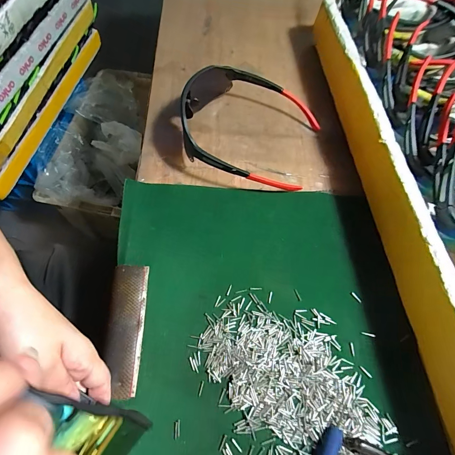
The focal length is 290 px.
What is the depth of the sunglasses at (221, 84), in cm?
36.3
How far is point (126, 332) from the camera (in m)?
0.274
